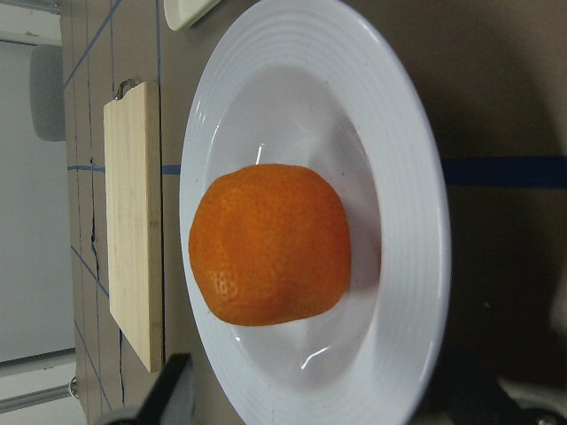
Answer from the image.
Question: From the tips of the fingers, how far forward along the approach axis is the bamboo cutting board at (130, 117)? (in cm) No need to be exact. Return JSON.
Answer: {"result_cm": 35}

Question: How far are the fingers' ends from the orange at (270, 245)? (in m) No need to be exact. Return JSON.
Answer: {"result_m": 0.05}

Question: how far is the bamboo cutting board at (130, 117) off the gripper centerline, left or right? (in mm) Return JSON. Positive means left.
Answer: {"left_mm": 198}

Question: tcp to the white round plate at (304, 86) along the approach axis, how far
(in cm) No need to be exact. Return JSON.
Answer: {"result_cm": 4}

